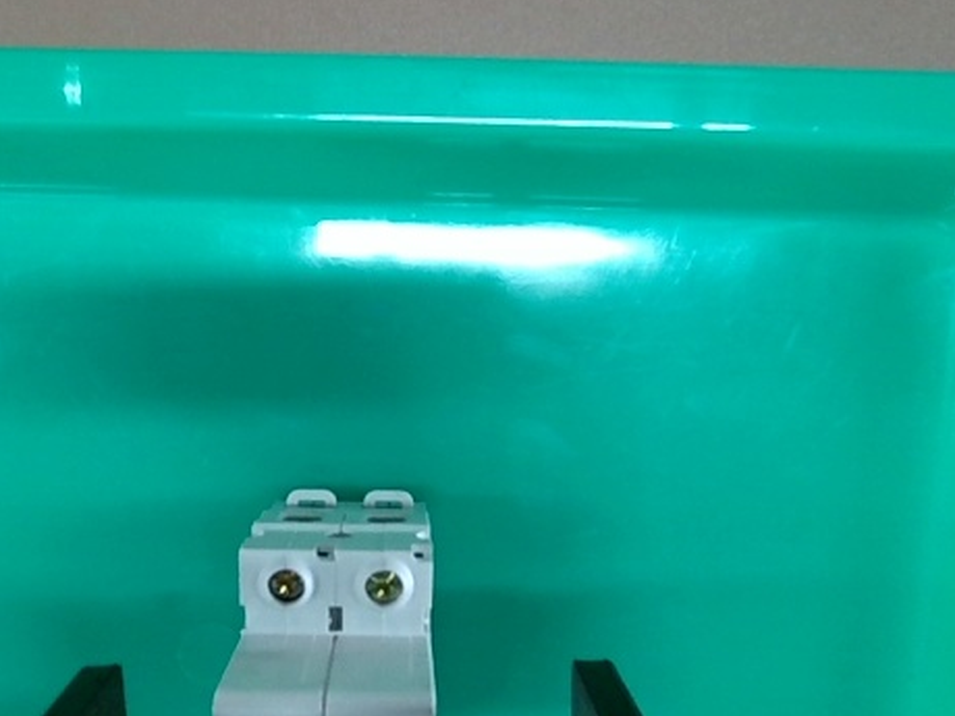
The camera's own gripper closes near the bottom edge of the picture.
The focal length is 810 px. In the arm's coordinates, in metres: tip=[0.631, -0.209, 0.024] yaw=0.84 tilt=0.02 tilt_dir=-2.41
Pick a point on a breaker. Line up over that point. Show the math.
Breaker: pixel (329, 708)
Spot straight below the gripper: (348, 681)
Gap right in the image ≈ 0.000 m
Gap up in the image ≈ 0.012 m (measured in the arm's xy plane; from this camera angle, the point appears below the landing spot)
Image right, in the arm's axes = (cos(yaw), sin(yaw)) = (cos(0.84), sin(0.84)) = (0.667, 0.745)
Image up, in the arm's axes = (-sin(yaw), cos(yaw)) = (-0.745, 0.667)
Move = gap right · image right + gap up · image up = 0.000 · (0.667, 0.745) + 0.012 · (-0.745, 0.667) = (-0.009, 0.008) m
Goal = tip + move = (0.631, -0.209) + (-0.009, 0.008) = (0.622, -0.201) m
Length of the move = √((-0.009)² + 0.008²) = 0.012 m
Lined up to begin with (within 0.02 m)? 0.012 < 0.02, so yes
